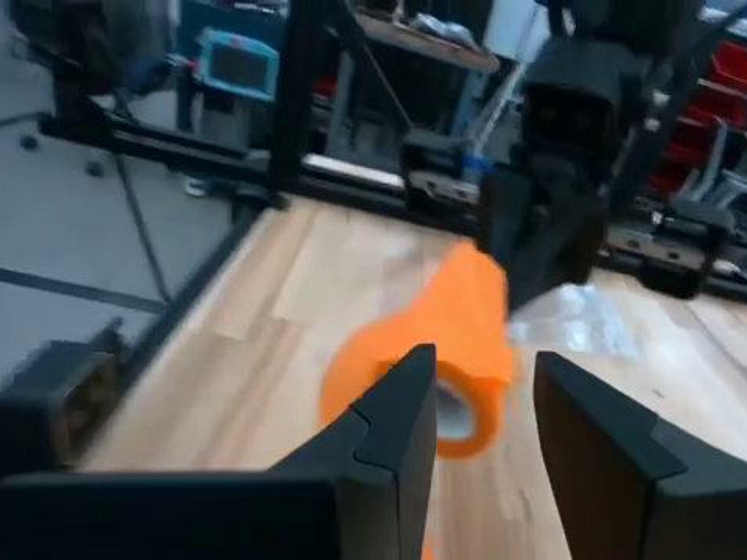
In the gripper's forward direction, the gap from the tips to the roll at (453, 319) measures 59 millimeters.
